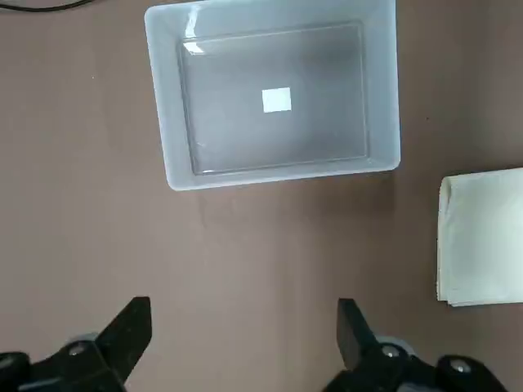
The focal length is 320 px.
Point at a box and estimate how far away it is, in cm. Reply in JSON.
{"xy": [278, 175], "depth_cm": 44.9}
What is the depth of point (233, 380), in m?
0.60
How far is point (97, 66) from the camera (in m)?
0.52
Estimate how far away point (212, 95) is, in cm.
52.4
